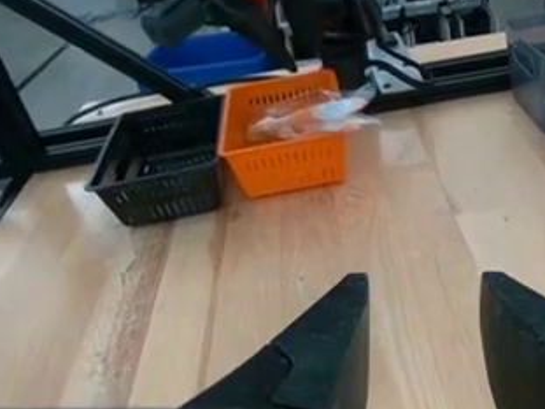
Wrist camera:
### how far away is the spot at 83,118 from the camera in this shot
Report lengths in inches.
29.9

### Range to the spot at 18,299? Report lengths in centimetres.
47.8

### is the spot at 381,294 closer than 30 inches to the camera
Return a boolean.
True

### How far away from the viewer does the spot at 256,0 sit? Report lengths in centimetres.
41.8

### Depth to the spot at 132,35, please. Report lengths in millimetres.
3605

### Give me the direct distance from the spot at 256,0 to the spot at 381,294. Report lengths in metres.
0.230

